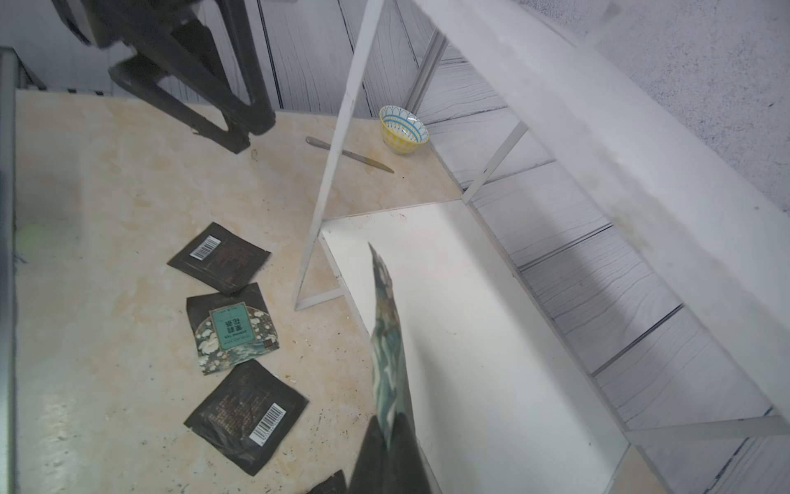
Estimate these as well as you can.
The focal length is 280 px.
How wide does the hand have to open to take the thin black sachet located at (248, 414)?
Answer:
I'd put it at 8.4 centimeters.
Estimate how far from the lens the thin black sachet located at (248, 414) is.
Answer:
Maybe 28.5 centimeters.
